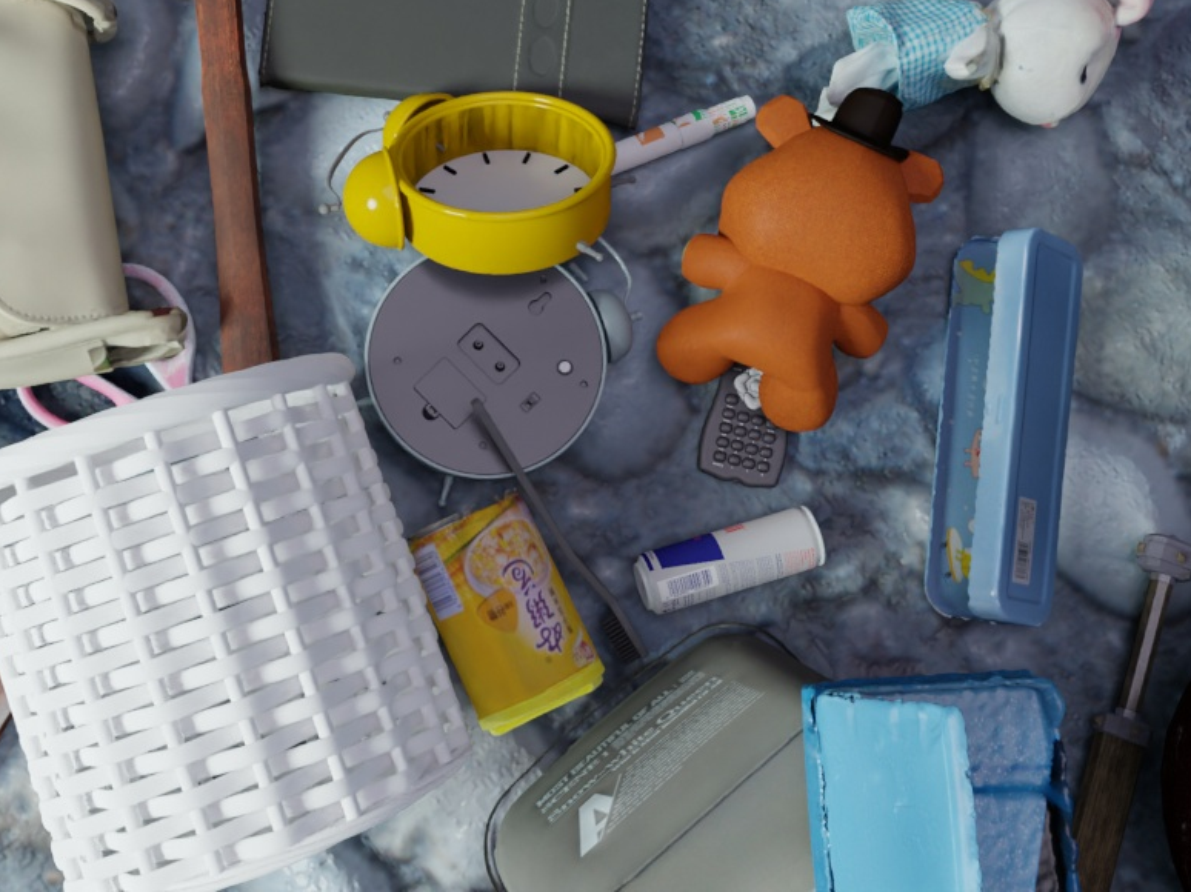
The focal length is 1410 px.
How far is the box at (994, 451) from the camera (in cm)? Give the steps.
Edges: (1021, 230), (986, 620)
Actual span ~ 20.9 cm
Span in the image = sqrt((1021 - 986)**2 + (620 - 230)**2) = 392 px
Depth = focal length * actual span / span in the image = 1410 * 20.9 / 392 = 75.2 cm
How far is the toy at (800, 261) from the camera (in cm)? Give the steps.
Edges: (900, 103), (761, 402)
Actual span ~ 16.8 cm
Span in the image = sqrt((900 - 761)**2 + (402 - 103)**2) = 330 px
Depth = focal length * actual span / span in the image = 1410 * 16.8 / 330 = 71.8 cm
